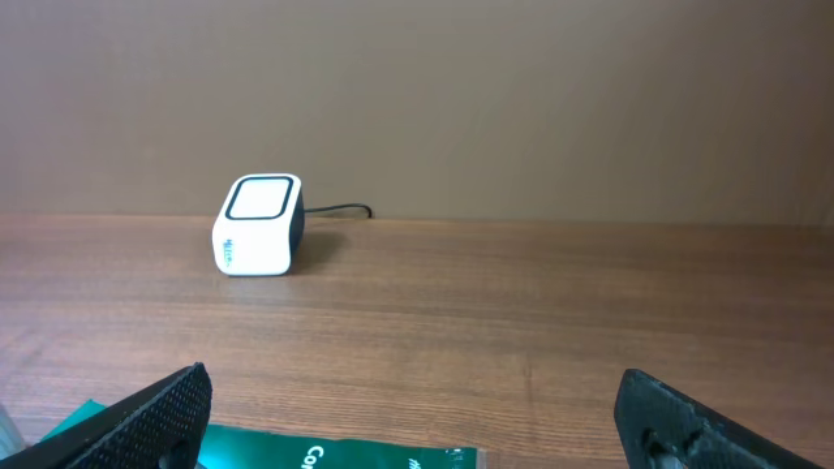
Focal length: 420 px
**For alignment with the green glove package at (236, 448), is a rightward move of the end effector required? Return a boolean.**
false

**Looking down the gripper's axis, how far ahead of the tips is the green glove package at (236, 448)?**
4.8 inches

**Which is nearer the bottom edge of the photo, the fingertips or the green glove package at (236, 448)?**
the green glove package at (236, 448)

